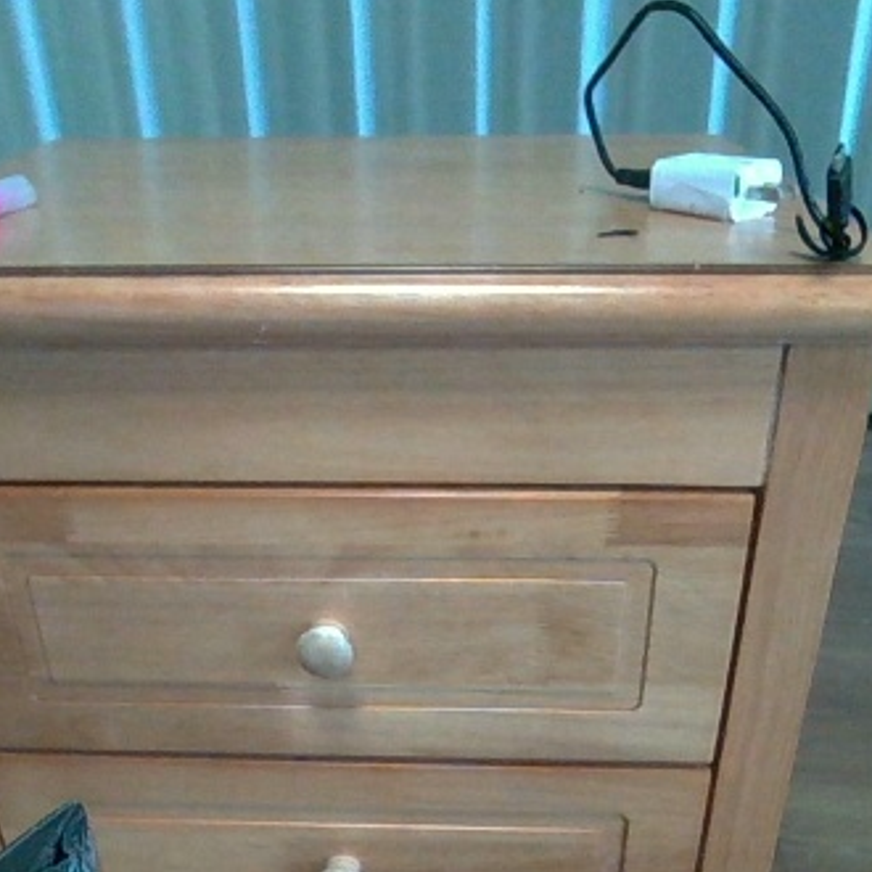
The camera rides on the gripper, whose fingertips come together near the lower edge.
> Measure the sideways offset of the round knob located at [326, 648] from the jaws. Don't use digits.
left by fifty millimetres
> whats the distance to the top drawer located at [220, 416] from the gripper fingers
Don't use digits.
three hundred fifty-two millimetres
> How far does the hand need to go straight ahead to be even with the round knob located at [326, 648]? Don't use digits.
three hundred fourteen millimetres
